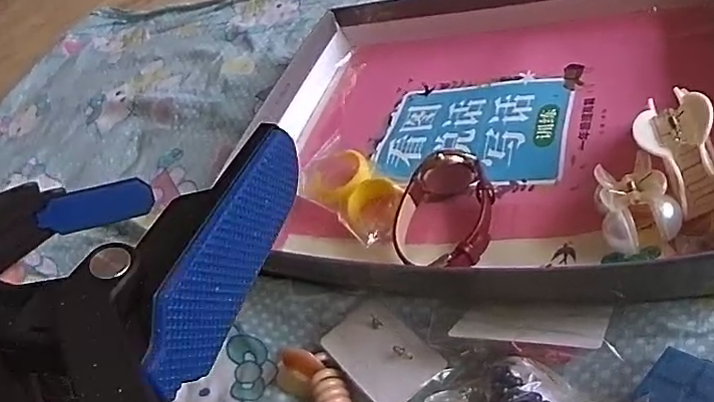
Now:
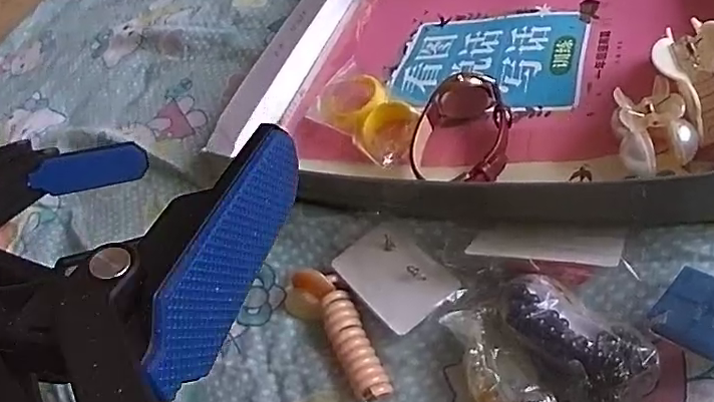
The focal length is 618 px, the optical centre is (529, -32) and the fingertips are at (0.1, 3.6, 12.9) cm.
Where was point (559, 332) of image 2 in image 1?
out of view
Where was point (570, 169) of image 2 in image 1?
[553, 246]
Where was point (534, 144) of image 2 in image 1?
[518, 220]
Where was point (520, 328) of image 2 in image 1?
out of view
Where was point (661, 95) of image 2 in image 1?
[642, 172]
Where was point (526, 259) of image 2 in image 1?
[510, 341]
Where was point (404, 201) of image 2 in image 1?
[390, 279]
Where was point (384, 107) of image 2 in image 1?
[368, 184]
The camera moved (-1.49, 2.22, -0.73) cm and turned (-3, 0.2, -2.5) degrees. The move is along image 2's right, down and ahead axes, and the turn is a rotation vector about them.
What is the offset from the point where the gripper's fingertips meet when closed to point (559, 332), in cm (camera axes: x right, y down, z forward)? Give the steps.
In image 1: out of view, so can't triangulate
Depth by eye ≈ 21.5 cm
Right of the camera ≈ 1.2 cm
Down from the camera ≈ 14.5 cm
Offset = (right, down, depth) - fingertips = (1.2, 14.5, 21.5) - (0.1, 3.6, 12.9) = (1.1, 10.9, 8.6) cm
Would the fingertips close on that exact spot? no
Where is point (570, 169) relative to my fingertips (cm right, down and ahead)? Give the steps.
In image 1: (553, 246)
Lens distortion: too large to triangulate
Depth by eye ≈ 29.8 cm
Right of the camera ≈ 2.0 cm
Down from the camera ≈ 10.1 cm
Offset = (right, down, depth) - fingertips = (2.0, 10.1, 29.8) - (0.1, 3.6, 12.9) = (1.9, 6.5, 16.9) cm
Would the fingertips close on that exact spot? no
